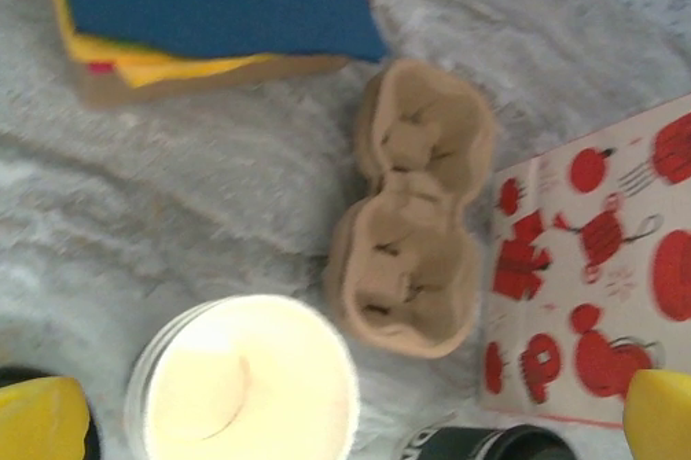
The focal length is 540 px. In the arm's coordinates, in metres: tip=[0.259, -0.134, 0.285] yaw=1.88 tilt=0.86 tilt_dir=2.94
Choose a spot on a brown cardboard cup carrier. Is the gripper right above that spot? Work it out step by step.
Brown cardboard cup carrier: at (410, 232)
Spot straight below the gripper: (126, 370)
Gap right in the image ≈ 0.177 m
Gap up in the image ≈ 0.095 m
Image right, in the arm's axes = (cos(yaw), sin(yaw)) = (cos(1.88), sin(1.88)) = (-0.304, 0.953)
Image up, in the arm's axes = (-sin(yaw), cos(yaw)) = (-0.953, -0.304)
Move = gap right × image right + gap up × image up = 0.177 × (-0.304, 0.953) + 0.095 × (-0.953, -0.304) = (-0.144, 0.140) m
Goal = tip + move = (0.259, -0.134) + (-0.144, 0.140) = (0.115, 0.006) m
Distance to move = √((-0.144)² + 0.140²) = 0.201 m
Lined up (within 0.02 m)? 0.201 ≥ 0.02, so no
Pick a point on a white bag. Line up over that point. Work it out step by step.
White bag: at (640, 271)
Spot straight below the gripper: (126, 370)
Gap right in the image ≈ 0.272 m
Gap up in the image ≈ 0.058 m
Image right, in the arm's axes = (cos(yaw), sin(yaw)) = (cos(1.88), sin(1.88)) = (-0.304, 0.953)
Image up, in the arm's axes = (-sin(yaw), cos(yaw)) = (-0.953, -0.304)
Move = gap right × image right + gap up × image up = 0.272 × (-0.304, 0.953) + 0.058 × (-0.953, -0.304) = (-0.138, 0.242) m
Goal = tip + move = (0.259, -0.134) + (-0.138, 0.242) = (0.121, 0.108) m
Distance to move = √((-0.138)² + 0.242²) = 0.279 m
Already lined up (within 0.02 m)? 0.279 ≥ 0.02, so no
